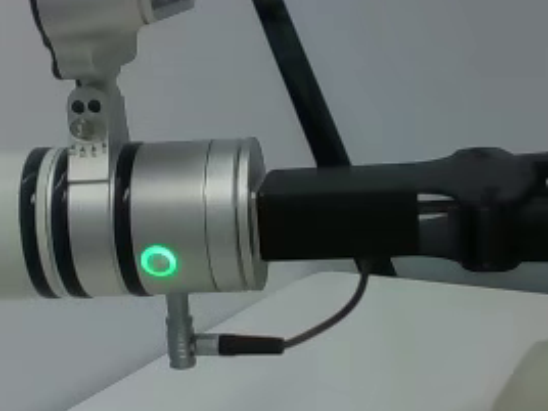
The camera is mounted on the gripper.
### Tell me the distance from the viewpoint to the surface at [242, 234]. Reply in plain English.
About 428 millimeters from the camera.

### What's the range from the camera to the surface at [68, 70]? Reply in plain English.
The camera is 423 millimeters from the surface at [68, 70].

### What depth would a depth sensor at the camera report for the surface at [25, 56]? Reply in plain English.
Its depth is about 880 millimeters.

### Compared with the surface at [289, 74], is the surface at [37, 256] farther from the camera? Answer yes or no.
no

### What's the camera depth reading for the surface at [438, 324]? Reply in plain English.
It's 778 millimeters away.

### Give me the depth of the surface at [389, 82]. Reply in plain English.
It's roughly 875 millimeters from the lens.

